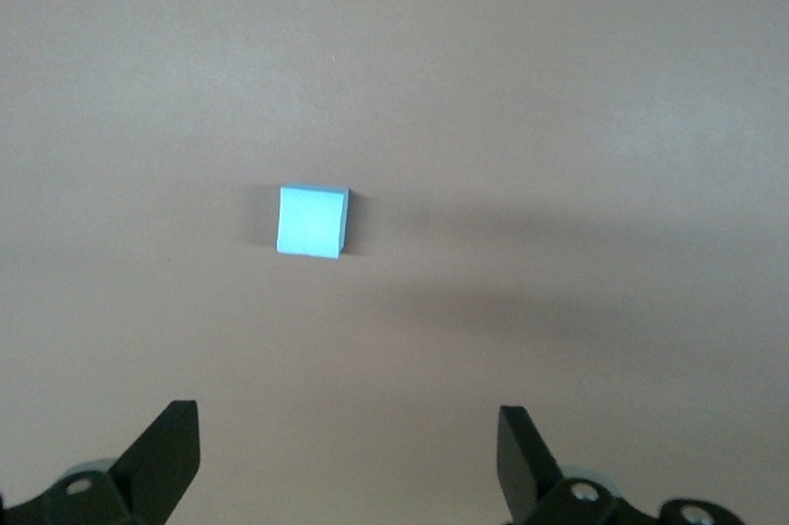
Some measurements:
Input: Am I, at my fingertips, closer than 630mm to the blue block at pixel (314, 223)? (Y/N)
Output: Y
